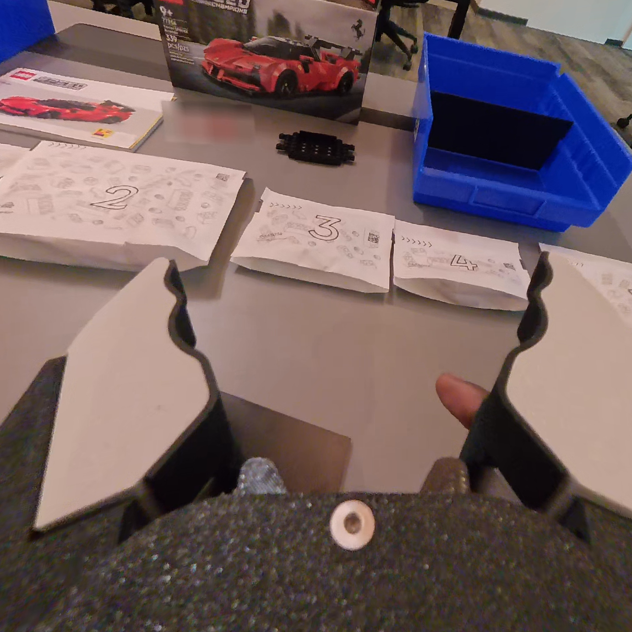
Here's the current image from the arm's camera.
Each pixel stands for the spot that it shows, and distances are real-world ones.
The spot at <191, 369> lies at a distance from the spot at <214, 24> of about 50.4 centimeters.
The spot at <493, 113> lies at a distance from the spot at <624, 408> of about 47.8 centimeters.
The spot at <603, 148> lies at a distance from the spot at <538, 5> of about 469.8 centimeters.
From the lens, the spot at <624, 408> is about 6.5 centimeters away.
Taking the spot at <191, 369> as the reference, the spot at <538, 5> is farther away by 314.3 centimeters.
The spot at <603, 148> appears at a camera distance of 35.1 centimeters.
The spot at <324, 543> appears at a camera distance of 5.3 centimeters.
